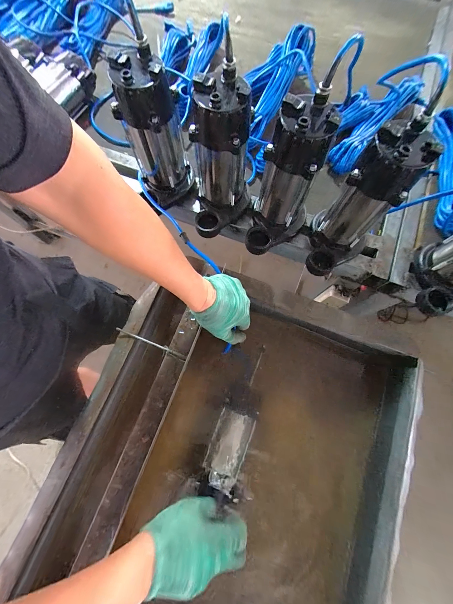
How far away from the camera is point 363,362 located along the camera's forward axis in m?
0.574

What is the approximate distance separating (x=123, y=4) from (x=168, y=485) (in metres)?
1.320

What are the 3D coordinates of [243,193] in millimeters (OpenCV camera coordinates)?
(39, -248, 547)

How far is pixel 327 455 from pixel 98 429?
49.0 centimetres

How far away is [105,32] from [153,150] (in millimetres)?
706

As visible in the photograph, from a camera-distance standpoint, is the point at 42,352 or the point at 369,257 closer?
the point at 42,352

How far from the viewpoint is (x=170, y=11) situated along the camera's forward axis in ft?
2.571

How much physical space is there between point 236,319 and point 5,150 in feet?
1.109

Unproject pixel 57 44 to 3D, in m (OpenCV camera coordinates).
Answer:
(-0.504, -0.766, 0.711)

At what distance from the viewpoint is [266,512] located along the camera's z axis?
527 millimetres

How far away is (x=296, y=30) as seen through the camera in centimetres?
61.7

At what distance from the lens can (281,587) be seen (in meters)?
0.449

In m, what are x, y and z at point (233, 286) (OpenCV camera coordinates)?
(0.012, -0.028, 0.444)

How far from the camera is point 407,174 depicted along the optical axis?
332mm

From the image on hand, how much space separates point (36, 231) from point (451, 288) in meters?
1.753

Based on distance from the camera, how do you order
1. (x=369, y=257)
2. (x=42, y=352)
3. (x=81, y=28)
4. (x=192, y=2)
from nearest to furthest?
(x=42, y=352)
(x=369, y=257)
(x=81, y=28)
(x=192, y=2)

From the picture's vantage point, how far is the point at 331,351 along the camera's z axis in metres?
0.587

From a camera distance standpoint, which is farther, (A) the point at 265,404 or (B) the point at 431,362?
(B) the point at 431,362

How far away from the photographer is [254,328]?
0.583m

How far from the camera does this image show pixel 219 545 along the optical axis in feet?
1.038

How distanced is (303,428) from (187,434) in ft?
0.887

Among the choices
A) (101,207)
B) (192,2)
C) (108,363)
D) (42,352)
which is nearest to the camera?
(101,207)
